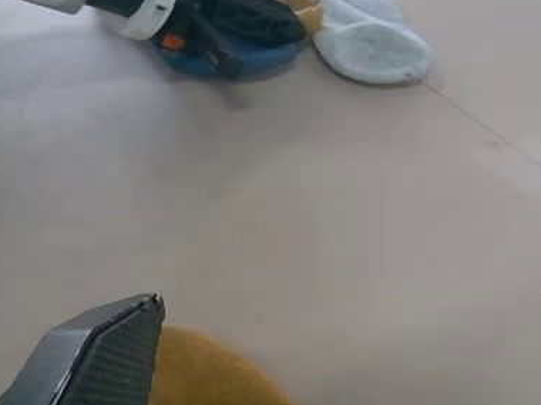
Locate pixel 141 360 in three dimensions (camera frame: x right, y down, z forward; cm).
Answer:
(-2.1, 2.5, 9.0)

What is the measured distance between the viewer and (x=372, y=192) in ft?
0.89

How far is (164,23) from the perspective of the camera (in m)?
0.31

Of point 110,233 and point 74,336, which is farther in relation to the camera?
point 110,233

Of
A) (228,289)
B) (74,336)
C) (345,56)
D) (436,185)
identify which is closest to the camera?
(74,336)

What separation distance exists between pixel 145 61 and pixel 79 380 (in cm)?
29.4

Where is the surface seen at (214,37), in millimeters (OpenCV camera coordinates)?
(-30, -88, 315)

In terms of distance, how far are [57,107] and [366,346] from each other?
19.8 centimetres

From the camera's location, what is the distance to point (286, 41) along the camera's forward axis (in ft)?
1.15

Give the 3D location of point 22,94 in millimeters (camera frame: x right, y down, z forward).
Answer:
(-126, -55, 300)

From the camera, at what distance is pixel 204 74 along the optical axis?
1.101 feet

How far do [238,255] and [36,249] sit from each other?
77 mm

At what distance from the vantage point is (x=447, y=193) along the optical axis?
10.91 inches

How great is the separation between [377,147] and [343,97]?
0.05 metres

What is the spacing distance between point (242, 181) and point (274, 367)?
4.08 inches

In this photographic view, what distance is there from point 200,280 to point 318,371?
0.06 meters

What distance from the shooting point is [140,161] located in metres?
0.27

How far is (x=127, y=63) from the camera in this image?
13.20 inches

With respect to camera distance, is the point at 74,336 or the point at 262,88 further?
the point at 262,88

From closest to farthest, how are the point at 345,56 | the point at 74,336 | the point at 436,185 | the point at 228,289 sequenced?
the point at 74,336 → the point at 228,289 → the point at 436,185 → the point at 345,56

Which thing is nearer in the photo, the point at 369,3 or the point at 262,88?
the point at 262,88

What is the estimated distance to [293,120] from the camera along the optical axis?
1.024 ft

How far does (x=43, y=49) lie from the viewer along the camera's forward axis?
33.6 cm
